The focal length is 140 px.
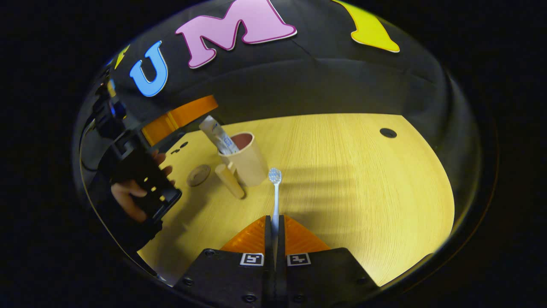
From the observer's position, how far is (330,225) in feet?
0.587

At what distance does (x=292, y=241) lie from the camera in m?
0.086

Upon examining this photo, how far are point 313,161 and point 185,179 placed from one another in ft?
1.277

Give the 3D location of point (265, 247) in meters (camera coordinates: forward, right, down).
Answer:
(0.078, -0.006, 0.072)

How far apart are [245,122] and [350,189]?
501mm

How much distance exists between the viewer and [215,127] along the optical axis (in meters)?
0.219

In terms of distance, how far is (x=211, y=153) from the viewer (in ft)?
1.488

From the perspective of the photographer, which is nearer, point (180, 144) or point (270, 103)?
point (270, 103)

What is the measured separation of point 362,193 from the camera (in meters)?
0.201

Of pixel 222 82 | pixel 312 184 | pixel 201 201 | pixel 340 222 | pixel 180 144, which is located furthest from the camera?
pixel 180 144

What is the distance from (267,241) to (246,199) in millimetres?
188

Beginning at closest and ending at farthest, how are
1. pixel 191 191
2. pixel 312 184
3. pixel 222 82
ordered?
pixel 312 184 < pixel 191 191 < pixel 222 82

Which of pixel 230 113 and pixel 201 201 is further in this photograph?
pixel 230 113

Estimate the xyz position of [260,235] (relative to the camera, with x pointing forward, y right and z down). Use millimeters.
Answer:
(96, -11, 72)

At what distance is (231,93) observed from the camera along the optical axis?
16.86 inches

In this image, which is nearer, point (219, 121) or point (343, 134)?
point (343, 134)

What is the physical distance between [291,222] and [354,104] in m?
0.455

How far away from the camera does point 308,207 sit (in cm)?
21.5

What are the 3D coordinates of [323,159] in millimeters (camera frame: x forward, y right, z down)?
(292, 110, 4)

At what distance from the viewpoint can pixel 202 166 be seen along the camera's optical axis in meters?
0.401

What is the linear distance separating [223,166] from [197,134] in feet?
1.920

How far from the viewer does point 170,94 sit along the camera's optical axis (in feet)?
1.396

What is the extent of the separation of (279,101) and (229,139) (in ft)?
0.939
